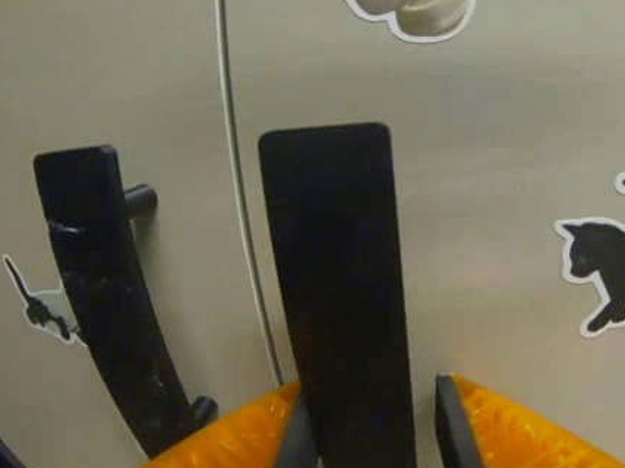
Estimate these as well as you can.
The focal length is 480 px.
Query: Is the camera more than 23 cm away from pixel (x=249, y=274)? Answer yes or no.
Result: No
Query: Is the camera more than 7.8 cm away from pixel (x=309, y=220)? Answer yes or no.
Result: Yes
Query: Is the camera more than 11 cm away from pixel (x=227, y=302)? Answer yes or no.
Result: Yes
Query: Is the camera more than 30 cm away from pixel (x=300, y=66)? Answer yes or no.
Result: No
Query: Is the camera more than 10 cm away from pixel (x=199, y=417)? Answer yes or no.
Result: Yes
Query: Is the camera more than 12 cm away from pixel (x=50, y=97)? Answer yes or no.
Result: Yes
